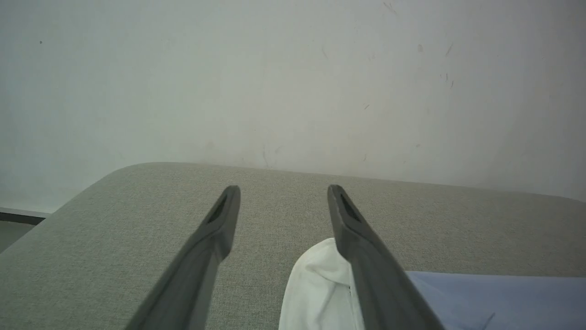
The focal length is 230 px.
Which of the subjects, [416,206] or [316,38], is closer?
[416,206]

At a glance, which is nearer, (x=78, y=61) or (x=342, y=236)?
(x=342, y=236)

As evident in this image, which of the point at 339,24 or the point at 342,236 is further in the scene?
the point at 339,24

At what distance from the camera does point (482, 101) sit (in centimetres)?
50.5

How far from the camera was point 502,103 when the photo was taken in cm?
50.3

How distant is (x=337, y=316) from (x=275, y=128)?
429 millimetres

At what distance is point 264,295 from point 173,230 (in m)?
0.145

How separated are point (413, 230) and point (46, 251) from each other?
453 mm

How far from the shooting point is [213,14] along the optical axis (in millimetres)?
451

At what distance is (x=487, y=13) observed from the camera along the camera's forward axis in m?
0.424

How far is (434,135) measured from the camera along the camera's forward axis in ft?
1.799

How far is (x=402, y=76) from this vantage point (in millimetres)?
488

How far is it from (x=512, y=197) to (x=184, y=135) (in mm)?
710

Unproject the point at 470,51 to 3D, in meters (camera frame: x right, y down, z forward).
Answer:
(0.376, -0.226, 0.457)

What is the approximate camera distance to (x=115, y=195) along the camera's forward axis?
13.80 inches

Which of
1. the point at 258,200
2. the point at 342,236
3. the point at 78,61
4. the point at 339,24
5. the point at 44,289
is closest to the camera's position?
the point at 342,236

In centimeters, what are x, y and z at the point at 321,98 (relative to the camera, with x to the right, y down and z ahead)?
(6.9, -13.9, 52.0)

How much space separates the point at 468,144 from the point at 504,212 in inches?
10.58

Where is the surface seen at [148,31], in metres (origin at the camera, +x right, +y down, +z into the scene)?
(-0.306, -0.272, 0.470)

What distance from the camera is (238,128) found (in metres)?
0.566

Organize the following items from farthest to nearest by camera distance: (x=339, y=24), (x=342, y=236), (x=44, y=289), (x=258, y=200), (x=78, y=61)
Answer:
(x=78, y=61) → (x=339, y=24) → (x=258, y=200) → (x=44, y=289) → (x=342, y=236)

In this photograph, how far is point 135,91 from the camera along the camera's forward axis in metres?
0.533

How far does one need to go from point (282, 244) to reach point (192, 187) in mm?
196
